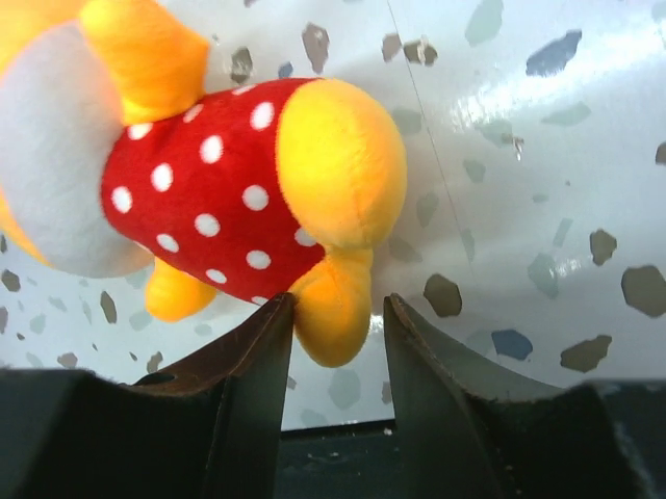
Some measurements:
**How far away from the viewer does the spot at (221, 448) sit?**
6.4 centimetres.

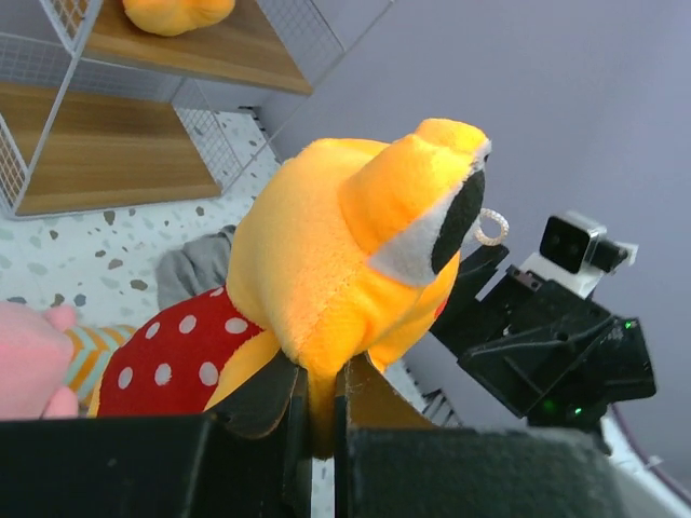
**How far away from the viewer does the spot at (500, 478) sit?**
3.0 centimetres.

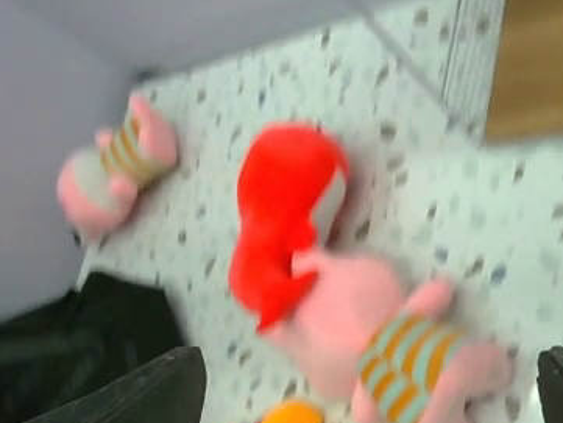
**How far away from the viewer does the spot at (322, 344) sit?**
45.4 centimetres.

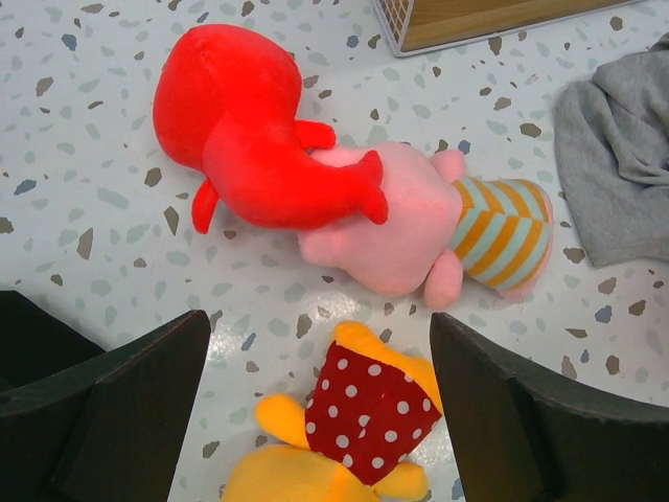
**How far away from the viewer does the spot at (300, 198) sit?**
25.3 centimetres.

